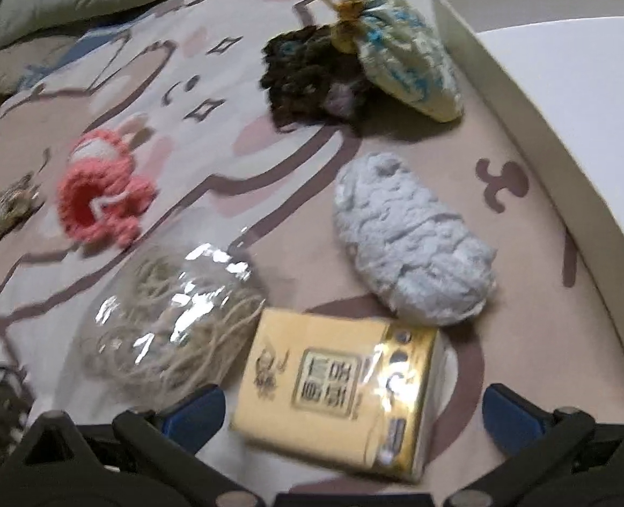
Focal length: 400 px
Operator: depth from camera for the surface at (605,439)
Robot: I'd say 64mm.
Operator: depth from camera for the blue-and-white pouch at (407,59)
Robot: I'd say 177mm.
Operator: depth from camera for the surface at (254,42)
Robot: I'd say 333mm.
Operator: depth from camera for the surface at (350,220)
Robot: I'd say 159mm.
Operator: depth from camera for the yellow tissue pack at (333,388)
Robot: I'd say 138mm.
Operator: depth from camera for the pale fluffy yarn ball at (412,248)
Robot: I'd say 141mm.
